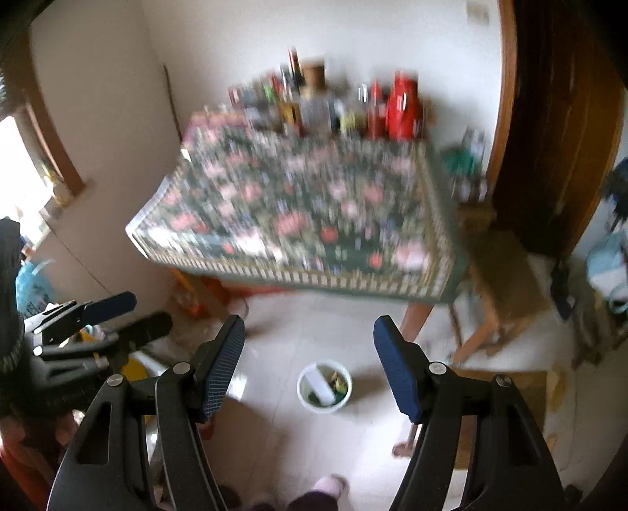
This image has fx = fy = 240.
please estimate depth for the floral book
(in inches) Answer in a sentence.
I can't see the floral book here.

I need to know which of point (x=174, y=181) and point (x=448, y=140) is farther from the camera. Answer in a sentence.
Given point (x=174, y=181) and point (x=448, y=140), the farther one from the lens is point (x=448, y=140).

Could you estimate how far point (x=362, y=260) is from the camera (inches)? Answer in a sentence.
The camera is separated from point (x=362, y=260) by 13.5 inches.

